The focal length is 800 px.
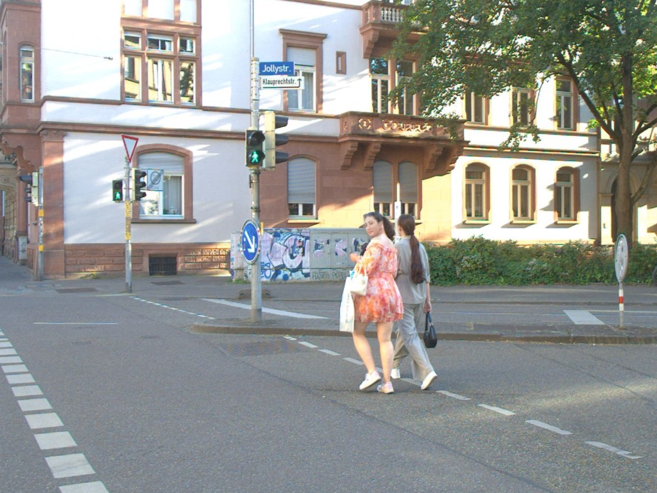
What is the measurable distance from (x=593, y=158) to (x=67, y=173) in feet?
74.2

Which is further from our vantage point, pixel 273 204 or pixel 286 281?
pixel 273 204

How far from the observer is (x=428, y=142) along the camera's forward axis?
101 ft

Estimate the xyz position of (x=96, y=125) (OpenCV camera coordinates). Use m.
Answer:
(-7.68, -3.83, 26.64)

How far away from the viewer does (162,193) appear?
92.1ft

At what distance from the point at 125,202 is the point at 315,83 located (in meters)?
10.7

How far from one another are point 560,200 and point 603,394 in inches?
1156

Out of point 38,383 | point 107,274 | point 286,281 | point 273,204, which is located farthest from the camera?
point 273,204

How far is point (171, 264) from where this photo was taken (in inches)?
1100

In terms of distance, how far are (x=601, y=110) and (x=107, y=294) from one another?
67.5 feet

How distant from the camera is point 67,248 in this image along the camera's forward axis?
26.4 m

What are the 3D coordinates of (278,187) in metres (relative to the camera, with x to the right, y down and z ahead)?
(-1.83, -2.06, 29.41)

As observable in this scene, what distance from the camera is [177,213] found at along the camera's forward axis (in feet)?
94.0

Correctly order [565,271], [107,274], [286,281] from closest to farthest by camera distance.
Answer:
[565,271], [286,281], [107,274]

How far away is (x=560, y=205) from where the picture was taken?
3601 centimetres

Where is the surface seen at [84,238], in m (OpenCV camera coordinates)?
(-8.06, -0.27, 26.71)

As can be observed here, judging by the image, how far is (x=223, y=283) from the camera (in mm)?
24405

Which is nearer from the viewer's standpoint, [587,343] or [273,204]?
[587,343]

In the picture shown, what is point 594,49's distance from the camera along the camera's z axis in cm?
1956

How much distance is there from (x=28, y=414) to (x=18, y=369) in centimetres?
242

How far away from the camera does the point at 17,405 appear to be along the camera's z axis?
7137mm

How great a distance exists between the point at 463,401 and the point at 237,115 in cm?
2264

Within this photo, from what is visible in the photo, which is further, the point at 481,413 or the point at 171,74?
the point at 171,74
